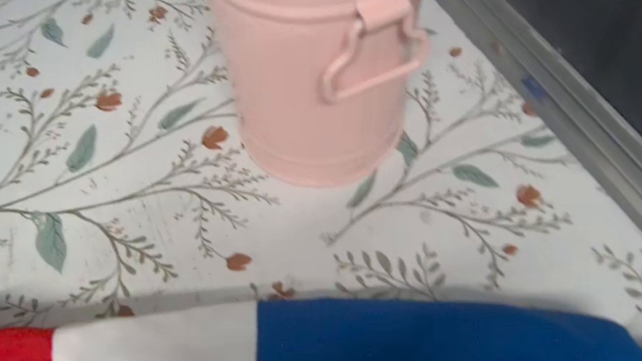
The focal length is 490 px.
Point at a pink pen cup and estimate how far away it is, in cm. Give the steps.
Position in the image: (325, 43)
Endpoints: (215, 20), (428, 41)
Span in pixels = √((428 − 215)² + (41 − 20)²) = 214 px
Actual span ≈ 8.6 cm
Distance = focal length × actual span / span in pixels = 490 × 8.6 / 214 = 19.7 cm
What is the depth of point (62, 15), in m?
0.349
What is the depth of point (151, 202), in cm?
26.2
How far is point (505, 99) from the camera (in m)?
0.276
